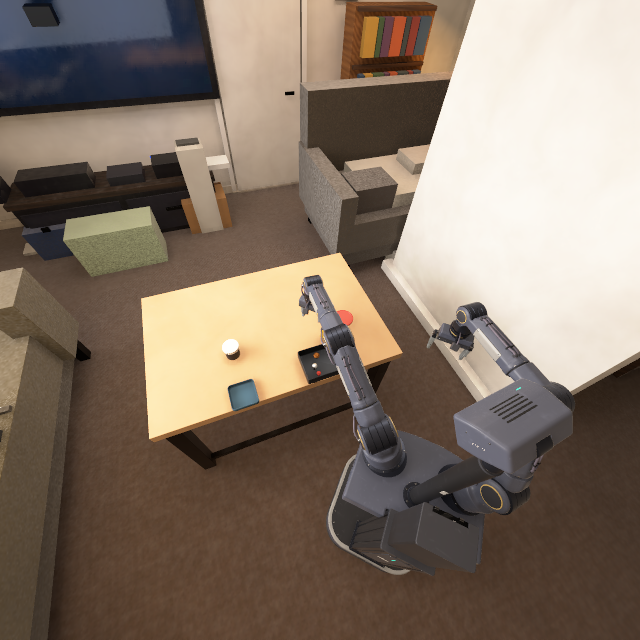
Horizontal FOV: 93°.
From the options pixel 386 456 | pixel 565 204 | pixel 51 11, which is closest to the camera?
pixel 386 456

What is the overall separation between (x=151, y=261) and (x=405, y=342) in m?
2.490

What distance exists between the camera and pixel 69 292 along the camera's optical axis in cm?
269.5

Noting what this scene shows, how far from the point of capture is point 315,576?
1611 mm

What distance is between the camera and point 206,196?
2968 millimetres

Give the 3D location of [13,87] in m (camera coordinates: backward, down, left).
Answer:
(-2.382, -1.831, 2.413)

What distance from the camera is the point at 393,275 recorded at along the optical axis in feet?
9.430

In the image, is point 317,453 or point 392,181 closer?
point 317,453

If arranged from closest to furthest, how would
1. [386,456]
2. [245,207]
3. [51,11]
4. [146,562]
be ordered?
[386,456], [146,562], [51,11], [245,207]

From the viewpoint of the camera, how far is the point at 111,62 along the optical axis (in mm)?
2473

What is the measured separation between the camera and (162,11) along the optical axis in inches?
93.07

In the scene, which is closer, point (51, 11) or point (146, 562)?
point (146, 562)

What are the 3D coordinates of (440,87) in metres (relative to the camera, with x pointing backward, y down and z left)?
(-2.727, -2.095, -1.086)

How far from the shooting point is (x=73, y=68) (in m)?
2.422

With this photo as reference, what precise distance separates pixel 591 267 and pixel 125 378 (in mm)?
2879

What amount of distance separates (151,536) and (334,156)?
317.7 centimetres

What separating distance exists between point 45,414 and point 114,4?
2.926m

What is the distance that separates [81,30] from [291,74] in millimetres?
1710

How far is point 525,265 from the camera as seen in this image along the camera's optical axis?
1.667 m

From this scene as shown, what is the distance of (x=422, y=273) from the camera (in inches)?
100.71

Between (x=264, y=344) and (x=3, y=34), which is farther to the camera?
(x=3, y=34)

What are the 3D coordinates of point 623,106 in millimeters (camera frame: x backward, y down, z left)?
(-1130, -797, -1133)

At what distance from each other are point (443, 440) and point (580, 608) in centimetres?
98.6
